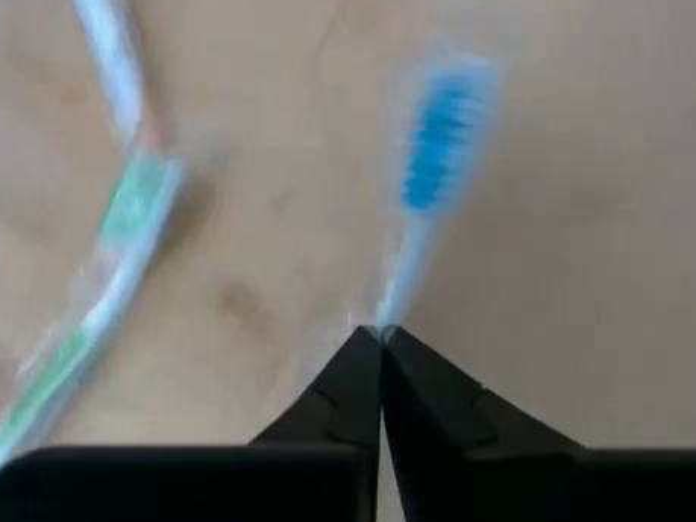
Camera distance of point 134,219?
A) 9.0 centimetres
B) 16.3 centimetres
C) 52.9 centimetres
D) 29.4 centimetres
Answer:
B
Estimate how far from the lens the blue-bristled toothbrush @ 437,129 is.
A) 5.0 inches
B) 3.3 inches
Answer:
A
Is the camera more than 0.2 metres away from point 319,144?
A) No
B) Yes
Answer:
A
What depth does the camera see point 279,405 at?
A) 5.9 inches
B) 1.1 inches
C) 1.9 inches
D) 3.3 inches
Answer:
A
